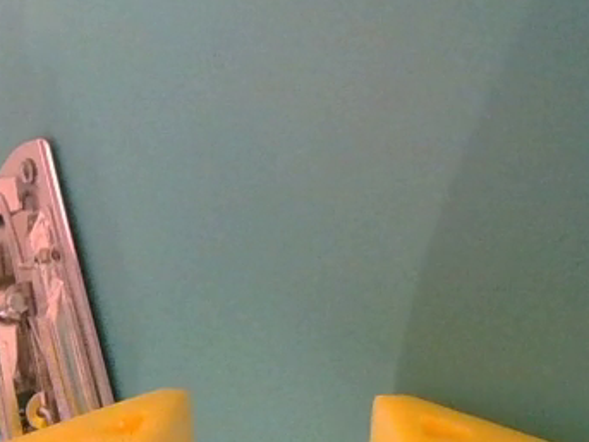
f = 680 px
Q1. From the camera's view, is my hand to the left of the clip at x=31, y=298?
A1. no

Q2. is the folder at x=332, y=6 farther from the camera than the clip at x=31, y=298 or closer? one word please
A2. closer

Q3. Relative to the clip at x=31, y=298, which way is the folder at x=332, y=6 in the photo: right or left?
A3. right

